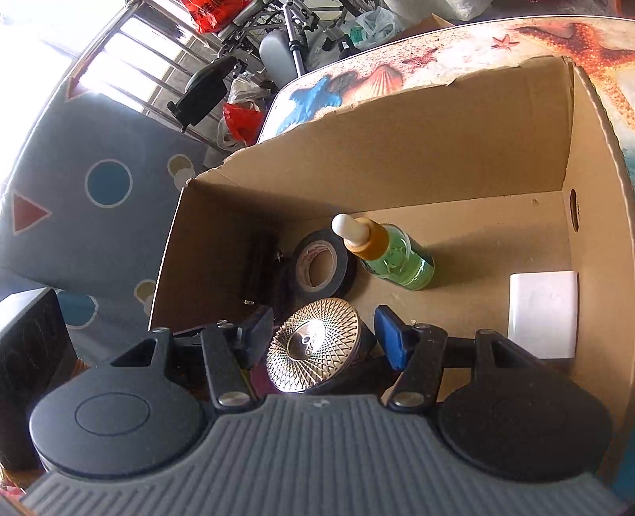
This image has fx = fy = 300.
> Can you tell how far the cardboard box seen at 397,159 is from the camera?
18 cm
